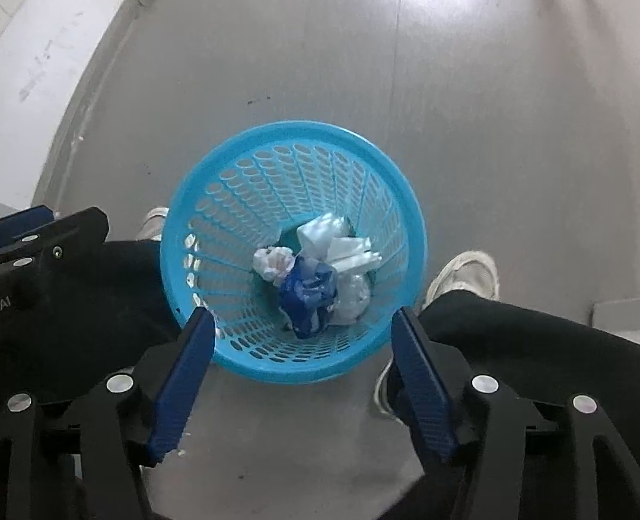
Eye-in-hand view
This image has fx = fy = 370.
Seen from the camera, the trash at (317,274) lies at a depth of 18.1 in.
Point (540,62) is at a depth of 23.0 in.
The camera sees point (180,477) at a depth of 21.1 in.
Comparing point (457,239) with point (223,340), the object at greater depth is point (457,239).
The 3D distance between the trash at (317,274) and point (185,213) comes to 7.1 in.
